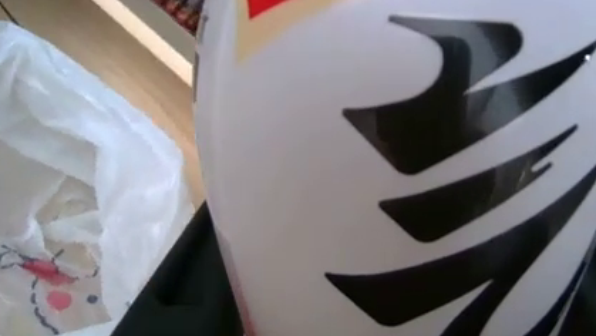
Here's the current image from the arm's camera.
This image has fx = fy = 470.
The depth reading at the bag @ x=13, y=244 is thirty-nine centimetres.
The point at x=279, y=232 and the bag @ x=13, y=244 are thirty-nine centimetres apart.
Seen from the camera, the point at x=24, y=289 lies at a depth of thirty-six centimetres.
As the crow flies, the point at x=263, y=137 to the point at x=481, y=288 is four centimetres.
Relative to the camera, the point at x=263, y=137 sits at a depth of six centimetres.
